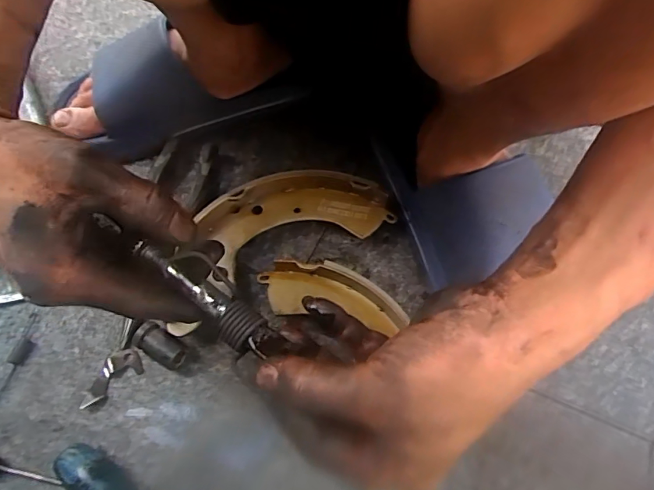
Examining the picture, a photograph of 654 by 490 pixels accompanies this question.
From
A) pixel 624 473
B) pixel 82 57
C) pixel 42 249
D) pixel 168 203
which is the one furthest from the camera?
pixel 82 57

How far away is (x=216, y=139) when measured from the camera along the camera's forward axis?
1.534 feet

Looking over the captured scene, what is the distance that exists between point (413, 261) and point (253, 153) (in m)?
0.194

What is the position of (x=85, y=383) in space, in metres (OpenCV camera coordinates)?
(-0.188, 0.108, 0.362)

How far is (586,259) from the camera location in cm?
20.9

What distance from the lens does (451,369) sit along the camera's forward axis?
0.186 m

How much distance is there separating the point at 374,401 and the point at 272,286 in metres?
0.205

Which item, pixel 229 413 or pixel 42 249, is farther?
pixel 229 413

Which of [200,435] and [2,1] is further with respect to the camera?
[200,435]

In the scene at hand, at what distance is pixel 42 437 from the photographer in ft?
1.136

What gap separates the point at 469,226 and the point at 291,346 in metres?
0.183

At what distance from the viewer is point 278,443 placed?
358 mm

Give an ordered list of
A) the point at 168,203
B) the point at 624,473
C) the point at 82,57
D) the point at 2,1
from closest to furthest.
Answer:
the point at 168,203
the point at 2,1
the point at 624,473
the point at 82,57

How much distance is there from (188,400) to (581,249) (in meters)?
0.293

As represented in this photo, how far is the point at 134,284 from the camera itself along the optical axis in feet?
0.750

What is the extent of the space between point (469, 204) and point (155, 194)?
0.765 ft

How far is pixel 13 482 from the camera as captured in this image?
1.090 feet

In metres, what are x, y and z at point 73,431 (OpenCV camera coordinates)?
(-0.190, 0.140, 0.347)

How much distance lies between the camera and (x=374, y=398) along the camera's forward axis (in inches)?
7.26

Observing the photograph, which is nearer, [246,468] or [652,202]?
[652,202]

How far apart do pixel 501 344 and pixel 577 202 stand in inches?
3.60

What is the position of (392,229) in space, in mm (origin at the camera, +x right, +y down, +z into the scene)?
(62, -14, 428)

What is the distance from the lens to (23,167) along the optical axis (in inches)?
8.01
